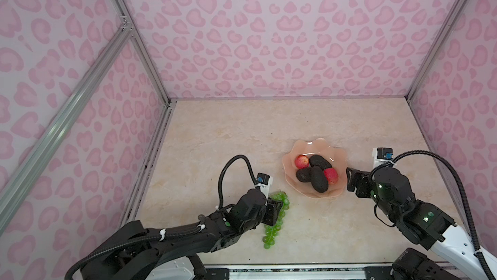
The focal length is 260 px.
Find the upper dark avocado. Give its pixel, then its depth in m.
(303, 174), 0.916 m
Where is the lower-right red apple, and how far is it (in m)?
(332, 176), 0.900 m
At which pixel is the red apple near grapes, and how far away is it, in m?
(301, 161), 0.946 m
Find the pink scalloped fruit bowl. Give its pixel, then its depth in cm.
(337, 157), 100.6 cm
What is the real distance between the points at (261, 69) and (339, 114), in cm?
41.1
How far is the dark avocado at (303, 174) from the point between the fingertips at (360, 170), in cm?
21.1
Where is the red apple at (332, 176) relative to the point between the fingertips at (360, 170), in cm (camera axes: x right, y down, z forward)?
-6.0, 4.4, 11.6
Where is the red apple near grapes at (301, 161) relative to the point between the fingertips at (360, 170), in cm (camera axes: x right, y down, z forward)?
-16.3, -0.1, 16.2
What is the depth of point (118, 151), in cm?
92.8
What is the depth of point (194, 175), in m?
0.988
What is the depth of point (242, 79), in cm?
118.9
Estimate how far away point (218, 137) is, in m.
1.095
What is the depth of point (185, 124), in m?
1.144
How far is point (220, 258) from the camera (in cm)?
80.5
